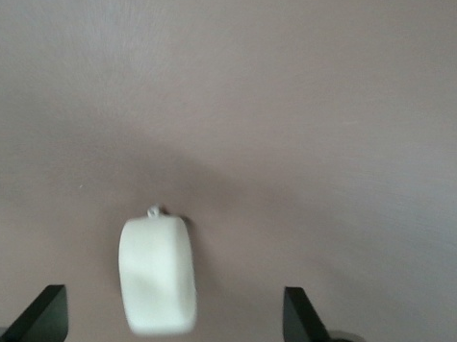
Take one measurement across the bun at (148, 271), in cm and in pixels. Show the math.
Physical span ≈ 3.8 cm
Opposite edges: (119, 275), (193, 267)
Apparent span = √((193 - 119)² + (275 - 267)²) = 74 px
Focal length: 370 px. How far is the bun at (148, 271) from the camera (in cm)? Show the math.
Depth = focal length × physical span / apparent span = 370 × 3.8 / 74 = 19.0 cm
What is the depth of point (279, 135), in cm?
20.0
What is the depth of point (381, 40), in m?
0.187
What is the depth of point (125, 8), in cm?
19.7
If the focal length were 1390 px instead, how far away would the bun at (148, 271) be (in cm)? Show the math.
Depth = focal length × physical span / apparent span = 1390 × 3.8 / 74 = 71.4 cm
